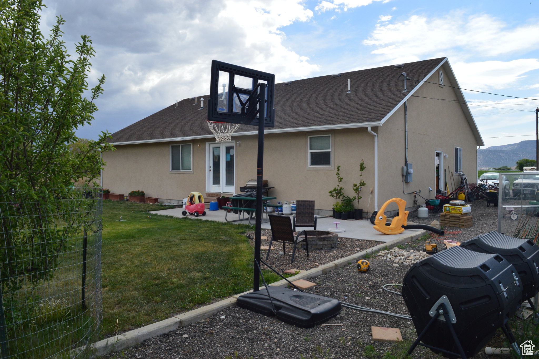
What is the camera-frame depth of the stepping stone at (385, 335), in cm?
331.2
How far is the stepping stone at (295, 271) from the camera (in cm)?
546.1
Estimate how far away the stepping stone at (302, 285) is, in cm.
482.0
